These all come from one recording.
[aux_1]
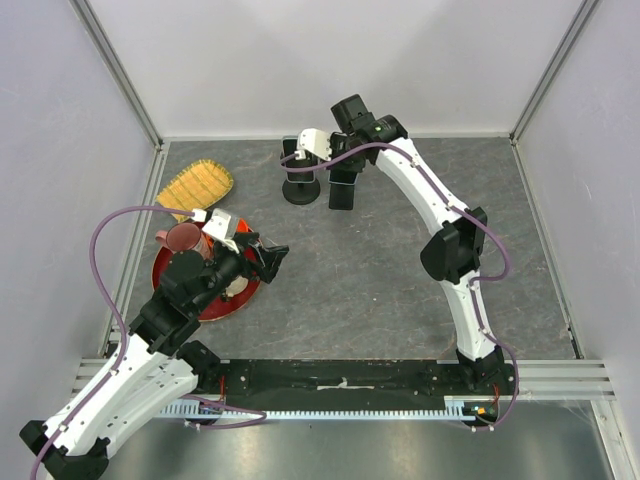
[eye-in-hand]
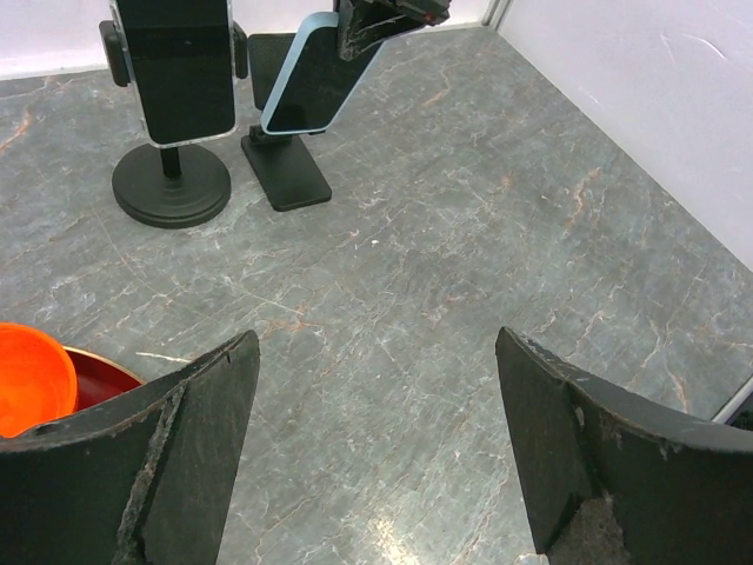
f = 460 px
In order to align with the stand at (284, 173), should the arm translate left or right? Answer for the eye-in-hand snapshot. Going by the photo, left.
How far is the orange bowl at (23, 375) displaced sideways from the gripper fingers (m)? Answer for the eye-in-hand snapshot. 0.253 metres to the left or so.
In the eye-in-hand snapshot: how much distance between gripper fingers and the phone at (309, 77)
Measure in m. About 0.313 metres.
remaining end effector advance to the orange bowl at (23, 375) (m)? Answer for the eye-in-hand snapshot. 0.076 metres from the fingertips.
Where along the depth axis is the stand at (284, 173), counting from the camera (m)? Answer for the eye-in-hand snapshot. 0.519 metres, roughly.
